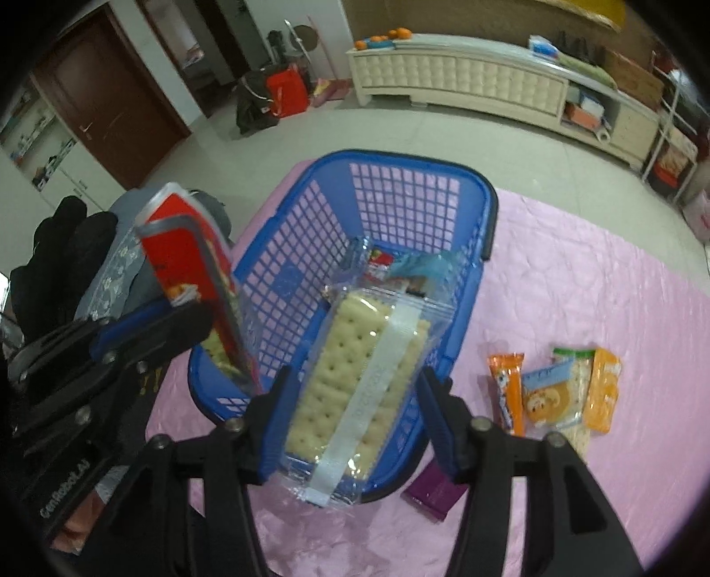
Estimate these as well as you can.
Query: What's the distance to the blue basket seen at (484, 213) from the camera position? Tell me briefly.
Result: Approximately 16.9 centimeters.
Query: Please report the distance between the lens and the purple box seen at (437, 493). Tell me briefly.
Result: Roughly 19.3 centimeters from the viewpoint.
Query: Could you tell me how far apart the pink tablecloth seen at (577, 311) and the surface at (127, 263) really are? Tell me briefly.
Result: Around 83.7 centimeters, point to point.
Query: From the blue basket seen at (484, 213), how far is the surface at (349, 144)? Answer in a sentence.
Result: The distance is about 117.8 centimeters.
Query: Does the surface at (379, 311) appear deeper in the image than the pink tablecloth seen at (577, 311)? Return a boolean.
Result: false
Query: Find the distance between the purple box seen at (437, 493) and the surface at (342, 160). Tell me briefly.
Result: approx 32.1 centimeters
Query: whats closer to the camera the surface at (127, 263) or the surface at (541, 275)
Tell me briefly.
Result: Going with the surface at (541, 275).
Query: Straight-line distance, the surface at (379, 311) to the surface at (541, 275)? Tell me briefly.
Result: Straight line: 25.0 centimeters.
